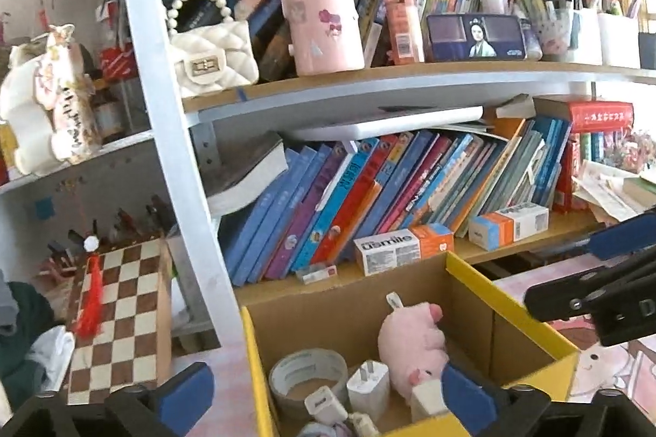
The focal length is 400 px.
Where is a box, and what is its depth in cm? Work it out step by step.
Pixel: (377, 253)
Edges: (356, 259), (453, 237)
Span in pixels = √((453 − 356)² + (259 − 237)²) = 99 px
Actual span ≈ 15.2 cm
Distance from the camera = focal length × actual span / span in pixels = 400 × 15.2 / 99 = 61.4 cm
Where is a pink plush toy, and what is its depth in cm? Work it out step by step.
Pixel: (413, 353)
Edges: (380, 357), (444, 348)
Span in pixels = √((444 − 380)² + (357 − 348)²) = 65 px
Actual span ≈ 6.7 cm
Distance from the camera = focal length × actual span / span in pixels = 400 × 6.7 / 65 = 41.2 cm
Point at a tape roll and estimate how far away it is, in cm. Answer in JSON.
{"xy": [305, 365], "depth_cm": 44.2}
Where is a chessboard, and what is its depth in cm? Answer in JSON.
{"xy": [132, 345], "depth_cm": 42.6}
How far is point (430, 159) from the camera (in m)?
0.588
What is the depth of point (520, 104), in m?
0.660
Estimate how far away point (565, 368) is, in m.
0.255
